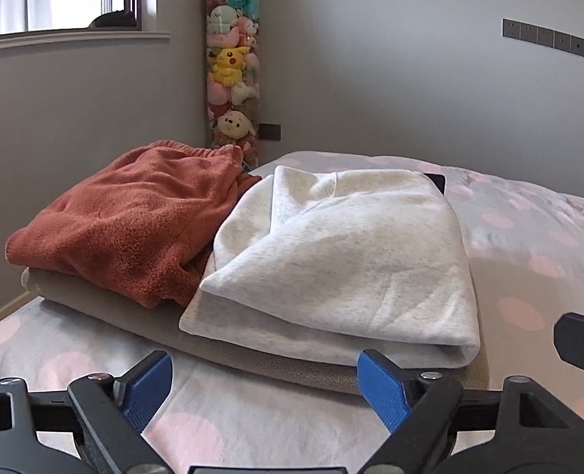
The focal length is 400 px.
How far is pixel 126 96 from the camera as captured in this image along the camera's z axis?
1.451m

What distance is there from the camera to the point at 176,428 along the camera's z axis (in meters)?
0.298

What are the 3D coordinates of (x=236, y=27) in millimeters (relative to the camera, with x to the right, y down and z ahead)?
(-246, -994, 1706)

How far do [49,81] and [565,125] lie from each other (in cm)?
207.1

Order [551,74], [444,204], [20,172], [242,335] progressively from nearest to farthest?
1. [242,335]
2. [444,204]
3. [20,172]
4. [551,74]

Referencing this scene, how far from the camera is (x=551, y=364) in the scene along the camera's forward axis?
1.202 feet

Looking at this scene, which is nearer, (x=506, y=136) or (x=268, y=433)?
(x=268, y=433)

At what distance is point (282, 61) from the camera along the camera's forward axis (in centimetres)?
189.6

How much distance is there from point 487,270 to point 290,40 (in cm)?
167.1

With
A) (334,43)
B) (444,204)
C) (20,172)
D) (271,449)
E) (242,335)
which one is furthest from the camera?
(334,43)

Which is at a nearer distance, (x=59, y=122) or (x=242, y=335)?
(x=242, y=335)

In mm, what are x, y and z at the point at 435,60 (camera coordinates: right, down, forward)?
(660, -806, 1629)

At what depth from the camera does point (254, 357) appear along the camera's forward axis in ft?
1.155

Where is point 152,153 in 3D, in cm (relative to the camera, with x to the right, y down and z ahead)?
(-18.4, -11.3, 50.7)

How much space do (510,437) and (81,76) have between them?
152.2cm

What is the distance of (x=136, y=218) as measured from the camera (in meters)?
0.370

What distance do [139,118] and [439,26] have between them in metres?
1.380

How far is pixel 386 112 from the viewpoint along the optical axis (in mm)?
1803

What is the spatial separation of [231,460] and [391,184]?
343 mm

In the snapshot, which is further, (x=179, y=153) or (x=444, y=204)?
(x=179, y=153)

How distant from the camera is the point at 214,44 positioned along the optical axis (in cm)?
175.4

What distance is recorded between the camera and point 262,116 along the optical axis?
6.770ft

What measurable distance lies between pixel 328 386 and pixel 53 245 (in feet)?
1.018
